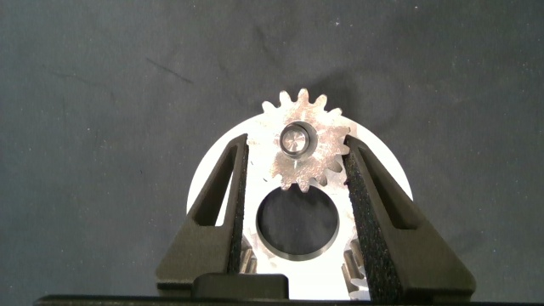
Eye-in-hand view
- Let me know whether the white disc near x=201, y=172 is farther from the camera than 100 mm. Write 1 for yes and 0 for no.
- 1
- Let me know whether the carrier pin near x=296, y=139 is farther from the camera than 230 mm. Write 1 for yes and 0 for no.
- 0
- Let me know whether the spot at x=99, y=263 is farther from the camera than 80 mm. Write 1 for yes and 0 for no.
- 1
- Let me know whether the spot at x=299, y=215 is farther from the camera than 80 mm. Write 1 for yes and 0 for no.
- 1
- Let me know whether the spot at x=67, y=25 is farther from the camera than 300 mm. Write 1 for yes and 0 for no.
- 0
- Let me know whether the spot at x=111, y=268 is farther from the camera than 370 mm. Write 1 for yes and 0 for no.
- 0
